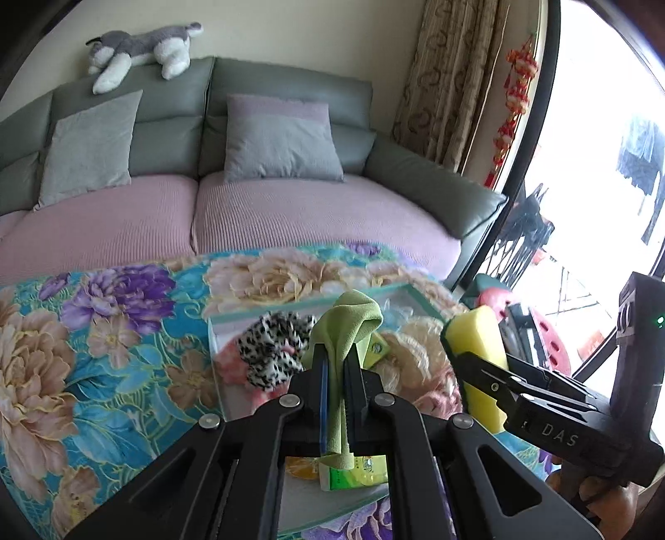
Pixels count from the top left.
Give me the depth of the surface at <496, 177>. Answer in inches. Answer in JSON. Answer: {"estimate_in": 37.1}
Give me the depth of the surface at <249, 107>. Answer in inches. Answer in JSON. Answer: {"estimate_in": 26.3}
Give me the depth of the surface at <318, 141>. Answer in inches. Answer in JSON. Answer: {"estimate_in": 30.3}
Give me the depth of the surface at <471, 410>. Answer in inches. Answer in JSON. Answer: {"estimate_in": 5.7}
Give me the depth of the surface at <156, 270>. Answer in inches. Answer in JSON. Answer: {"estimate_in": 13.0}
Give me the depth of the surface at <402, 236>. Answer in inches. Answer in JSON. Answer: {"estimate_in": 25.6}
